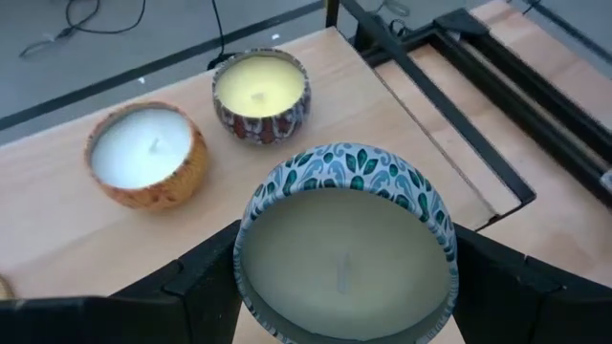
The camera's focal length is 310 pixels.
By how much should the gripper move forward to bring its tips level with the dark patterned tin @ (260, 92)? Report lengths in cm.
9.3cm.
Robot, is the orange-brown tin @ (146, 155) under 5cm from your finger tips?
No.
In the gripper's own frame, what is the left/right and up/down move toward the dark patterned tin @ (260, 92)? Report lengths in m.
Left: 0.039m and up: 0.039m.
